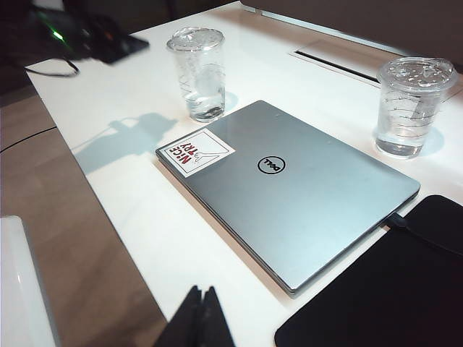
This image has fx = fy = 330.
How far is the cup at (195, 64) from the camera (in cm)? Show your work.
True span ≈ 16.1 cm
Edges: (195, 27), (196, 120)
Span in the image = sqrt((196 - 195)^2 + (120 - 27)^2) = 93 px
Distance = focal length * true span / span in the image = 330 * 16.1 / 93 = 57.1 cm
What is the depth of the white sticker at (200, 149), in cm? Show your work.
True span ≈ 9.0 cm
Edges: (173, 164), (220, 139)
Span in the image = sqrt((220 - 173)^2 + (164 - 139)^2) = 53 px
Distance = focal length * true span / span in the image = 330 * 9.0 / 53 = 56.0 cm
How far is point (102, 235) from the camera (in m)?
1.371
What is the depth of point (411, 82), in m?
0.421
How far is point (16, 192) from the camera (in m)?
1.636
